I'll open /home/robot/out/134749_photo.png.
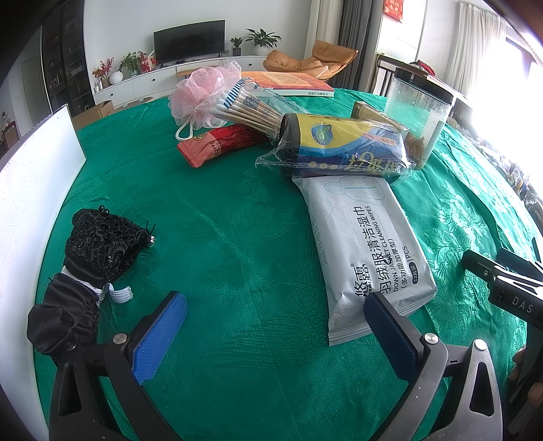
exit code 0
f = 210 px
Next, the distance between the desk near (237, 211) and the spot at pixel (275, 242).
4.0 cm.
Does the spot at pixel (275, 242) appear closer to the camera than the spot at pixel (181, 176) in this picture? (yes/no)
Yes.
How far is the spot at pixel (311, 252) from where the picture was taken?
14.0 cm.
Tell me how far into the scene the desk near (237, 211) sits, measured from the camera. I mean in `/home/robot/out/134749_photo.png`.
15.8 cm.
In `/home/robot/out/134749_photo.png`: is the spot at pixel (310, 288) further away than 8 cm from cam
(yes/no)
Yes.
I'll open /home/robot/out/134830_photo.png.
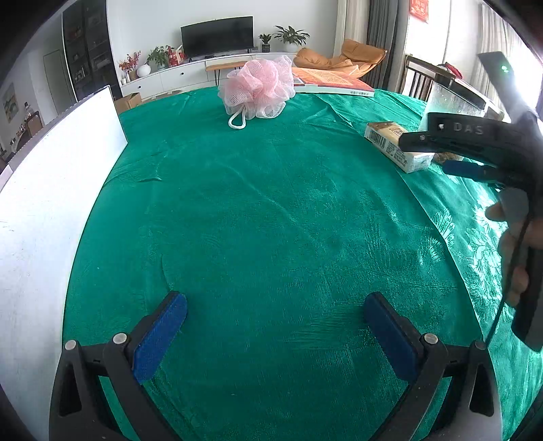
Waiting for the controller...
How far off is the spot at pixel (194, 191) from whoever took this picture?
16.6 cm.
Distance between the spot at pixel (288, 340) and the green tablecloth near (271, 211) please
9.1 cm.
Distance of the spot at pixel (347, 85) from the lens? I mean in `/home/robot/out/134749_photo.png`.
217.4 cm.
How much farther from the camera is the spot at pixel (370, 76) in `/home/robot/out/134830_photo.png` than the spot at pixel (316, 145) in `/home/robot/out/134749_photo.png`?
184.3 cm.
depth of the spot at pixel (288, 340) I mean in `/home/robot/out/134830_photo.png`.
10.1 cm.
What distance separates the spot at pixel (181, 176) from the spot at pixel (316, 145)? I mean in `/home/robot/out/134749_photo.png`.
12.5 cm.
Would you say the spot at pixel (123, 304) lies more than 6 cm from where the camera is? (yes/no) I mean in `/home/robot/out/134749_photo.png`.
Yes.
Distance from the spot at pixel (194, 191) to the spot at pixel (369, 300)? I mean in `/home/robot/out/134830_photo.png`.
15.3 cm.
